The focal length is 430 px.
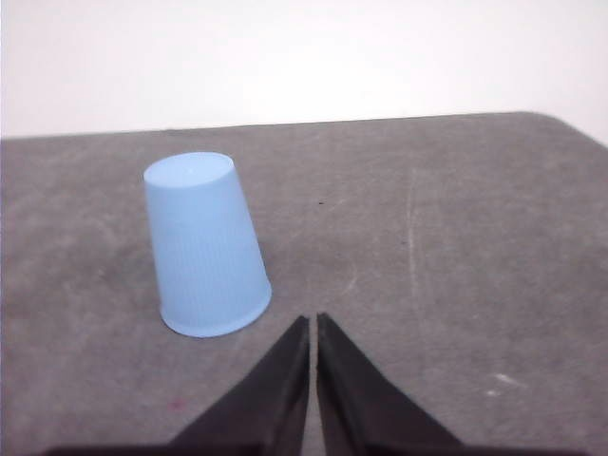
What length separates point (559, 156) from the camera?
536 mm

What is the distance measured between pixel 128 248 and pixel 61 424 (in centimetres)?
18.3

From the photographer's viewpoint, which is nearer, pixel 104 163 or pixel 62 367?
pixel 62 367

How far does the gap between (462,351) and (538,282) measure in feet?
0.332

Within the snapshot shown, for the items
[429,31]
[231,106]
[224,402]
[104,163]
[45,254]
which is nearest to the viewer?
[224,402]

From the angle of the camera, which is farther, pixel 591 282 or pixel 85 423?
pixel 591 282

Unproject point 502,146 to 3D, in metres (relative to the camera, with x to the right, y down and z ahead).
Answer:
(0.251, -0.106, 0.571)

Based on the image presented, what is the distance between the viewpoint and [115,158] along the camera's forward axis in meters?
0.605

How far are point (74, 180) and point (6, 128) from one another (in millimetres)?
278

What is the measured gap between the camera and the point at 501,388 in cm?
25.0

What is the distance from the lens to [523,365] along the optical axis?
263mm

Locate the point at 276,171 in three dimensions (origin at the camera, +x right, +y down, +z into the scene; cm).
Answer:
(-4.4, -7.0, 54.1)

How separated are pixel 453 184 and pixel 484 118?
0.261 m

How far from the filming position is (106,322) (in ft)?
1.032

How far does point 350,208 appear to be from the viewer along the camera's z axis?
0.445 metres

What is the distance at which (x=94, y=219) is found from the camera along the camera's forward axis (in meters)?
0.452

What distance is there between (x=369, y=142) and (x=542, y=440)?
453 millimetres

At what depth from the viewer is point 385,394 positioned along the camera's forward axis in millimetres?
81

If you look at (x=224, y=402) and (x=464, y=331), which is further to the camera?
(x=464, y=331)

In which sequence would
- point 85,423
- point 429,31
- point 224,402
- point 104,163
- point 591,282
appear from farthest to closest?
point 429,31 > point 104,163 > point 591,282 > point 85,423 > point 224,402

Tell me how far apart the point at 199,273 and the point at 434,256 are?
19.6 centimetres

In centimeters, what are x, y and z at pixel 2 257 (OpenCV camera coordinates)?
(-28.5, 2.9, 39.7)

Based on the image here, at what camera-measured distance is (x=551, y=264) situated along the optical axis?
0.348 metres
